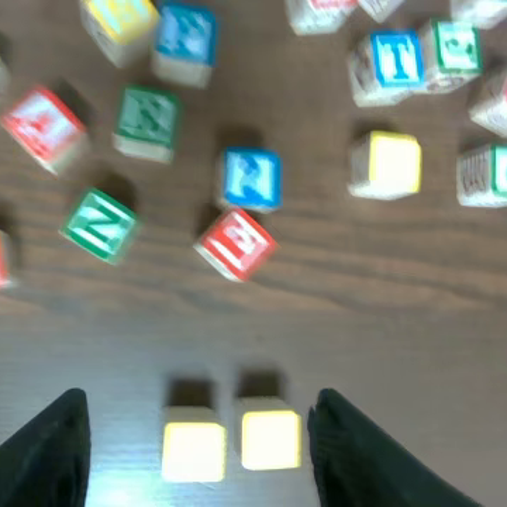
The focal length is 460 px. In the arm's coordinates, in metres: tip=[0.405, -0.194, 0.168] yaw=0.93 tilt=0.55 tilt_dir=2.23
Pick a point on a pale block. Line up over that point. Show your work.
Pale block: at (195, 444)
Going straight down, the gripper lands at: (144, 332)
Offset right in the picture: about 0.026 m
Offset up in the picture: about -0.057 m
Picture right, in the arm's axes = (cos(yaw), sin(yaw)) = (cos(0.93), sin(0.93)) = (0.598, 0.802)
Picture up, in the arm's axes = (-sin(yaw), cos(yaw)) = (-0.802, 0.598)
Move = offset right * picture right + offset up * picture up = 0.026 * (0.598, 0.802) + (-0.057) * (-0.802, 0.598) = (0.061, -0.013) m
Goal = tip + move = (0.405, -0.194) + (0.061, -0.013) = (0.466, -0.207) m
Length of the move = sqrt(0.061^2 + (-0.013)^2) = 0.062 m
Lined up before moving (within 0.02 m)? 0.062 >= 0.02, so no
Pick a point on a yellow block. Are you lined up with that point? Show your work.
Yellow block: at (395, 161)
Going straight down, the gripper lands at: (144, 332)
Offset right in the picture: about 0.140 m
Offset up in the picture: about 0.101 m
Picture right, in the arm's axes = (cos(yaw), sin(yaw)) = (cos(0.93), sin(0.93)) = (0.598, 0.802)
Picture up, in the arm's axes = (-sin(yaw), cos(yaw)) = (-0.802, 0.598)
Move = offset right * picture right + offset up * picture up = 0.140 * (0.598, 0.802) + 0.101 * (-0.802, 0.598) = (0.003, 0.173) m
Goal = tip + move = (0.405, -0.194) + (0.003, 0.173) = (0.408, -0.021) m
Length of the move = sqrt(0.003^2 + 0.173^2) = 0.173 m
Lined up (within 0.02 m)? 0.173 >= 0.02, so no
